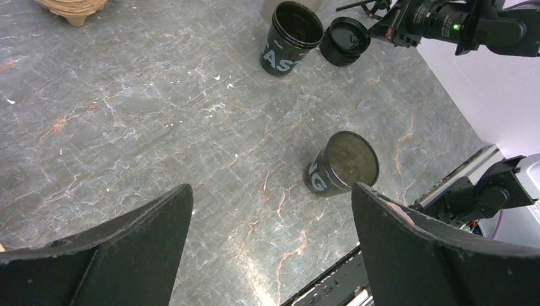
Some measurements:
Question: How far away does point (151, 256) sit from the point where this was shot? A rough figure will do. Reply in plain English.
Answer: The z-distance from the camera to point (151, 256) is 4 inches.

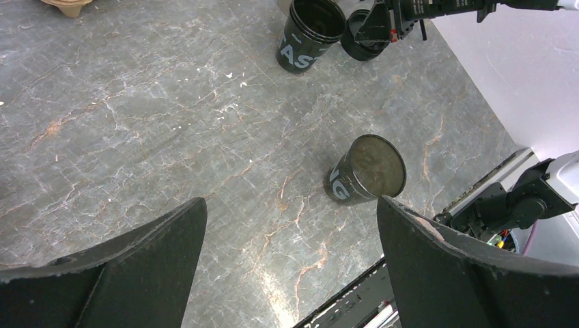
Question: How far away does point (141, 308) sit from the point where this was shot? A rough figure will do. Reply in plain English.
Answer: The z-distance from the camera to point (141, 308) is 3 inches.

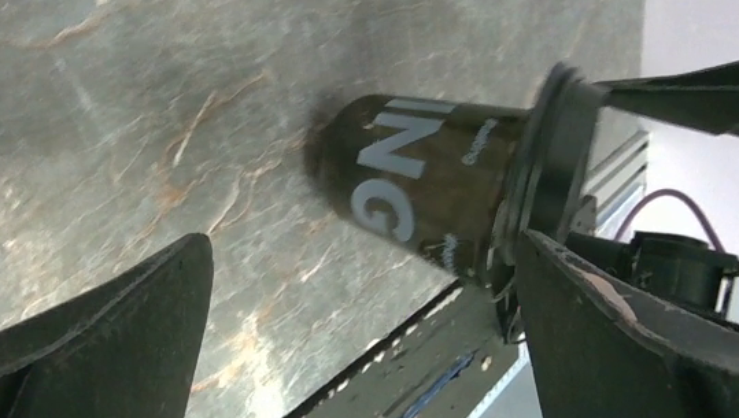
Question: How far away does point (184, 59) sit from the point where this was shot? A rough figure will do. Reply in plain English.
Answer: The z-distance from the camera to point (184, 59) is 9 inches.

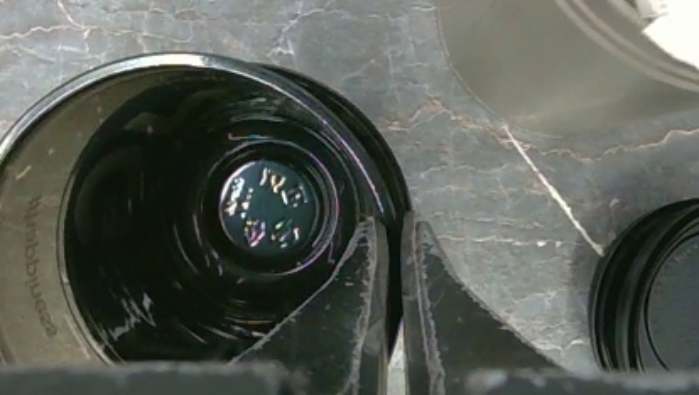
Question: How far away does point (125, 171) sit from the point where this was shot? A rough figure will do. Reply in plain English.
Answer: The z-distance from the camera to point (125, 171) is 7 inches.

